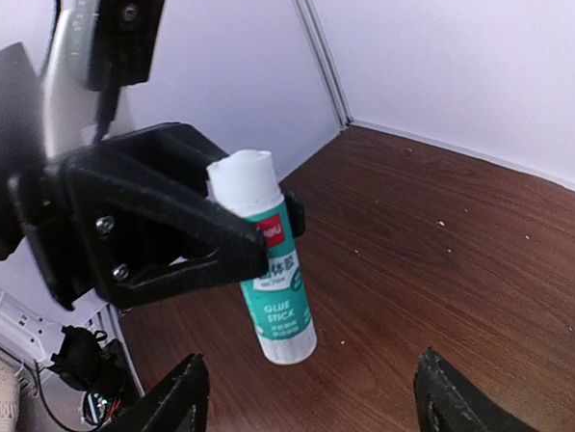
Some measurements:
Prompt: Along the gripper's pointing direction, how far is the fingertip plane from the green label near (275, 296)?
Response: 2.5 centimeters

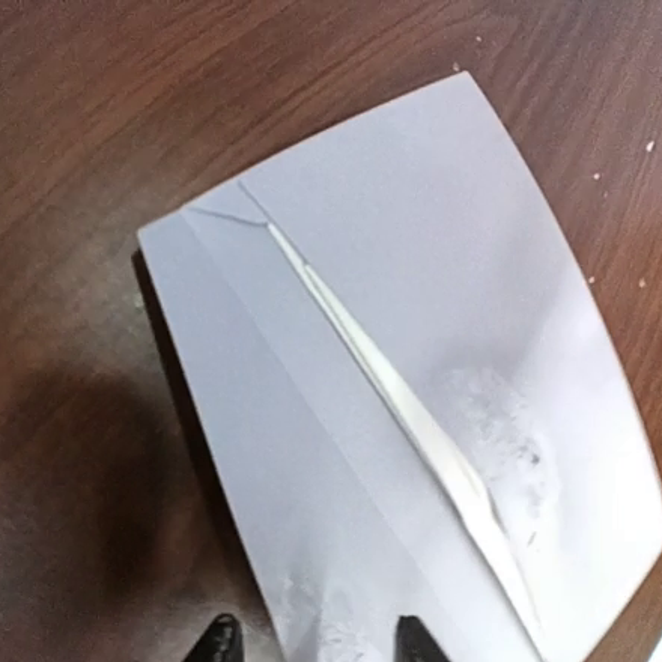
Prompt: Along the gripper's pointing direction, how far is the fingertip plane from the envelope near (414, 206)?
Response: 8.3 centimeters

